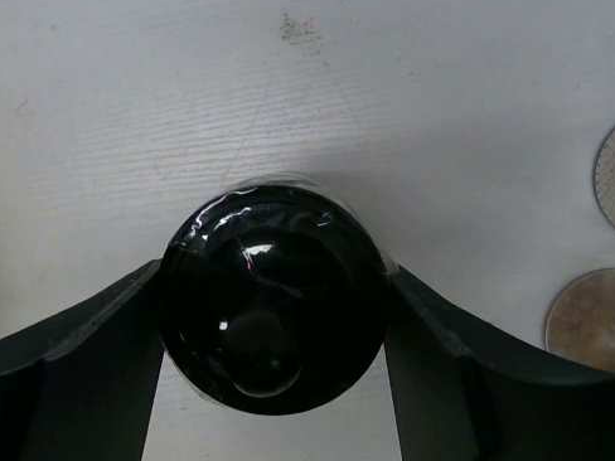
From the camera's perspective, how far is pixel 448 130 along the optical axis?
22.8cm

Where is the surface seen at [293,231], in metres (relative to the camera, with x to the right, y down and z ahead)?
(-0.004, 0.000, 0.119)

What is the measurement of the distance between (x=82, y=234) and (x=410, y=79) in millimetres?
171

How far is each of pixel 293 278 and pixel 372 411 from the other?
15.1 centimetres

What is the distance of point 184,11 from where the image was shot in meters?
0.222

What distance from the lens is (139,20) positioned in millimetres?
222

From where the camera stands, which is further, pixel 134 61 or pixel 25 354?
pixel 134 61

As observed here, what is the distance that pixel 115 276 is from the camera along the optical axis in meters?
0.236

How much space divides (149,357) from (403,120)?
157 millimetres

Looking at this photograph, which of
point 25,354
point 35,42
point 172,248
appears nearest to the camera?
point 25,354

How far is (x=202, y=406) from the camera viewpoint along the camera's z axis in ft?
0.799

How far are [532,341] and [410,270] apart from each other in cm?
6.9

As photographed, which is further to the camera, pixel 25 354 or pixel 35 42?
pixel 35 42

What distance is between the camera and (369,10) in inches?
8.75

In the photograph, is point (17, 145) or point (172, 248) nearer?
point (172, 248)

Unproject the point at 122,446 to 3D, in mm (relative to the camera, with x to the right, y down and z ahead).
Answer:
(-41, 48, 109)

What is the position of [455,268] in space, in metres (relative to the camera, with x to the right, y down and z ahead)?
(0.070, 0.018, 0.236)

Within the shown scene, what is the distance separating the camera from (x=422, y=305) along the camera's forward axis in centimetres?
10.7

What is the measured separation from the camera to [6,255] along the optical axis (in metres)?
0.235

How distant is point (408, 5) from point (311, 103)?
0.205 ft

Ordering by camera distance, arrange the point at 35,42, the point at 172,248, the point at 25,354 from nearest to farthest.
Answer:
1. the point at 25,354
2. the point at 172,248
3. the point at 35,42

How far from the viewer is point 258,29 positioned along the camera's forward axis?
22.3 cm

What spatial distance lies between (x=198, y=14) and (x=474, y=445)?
0.701ft
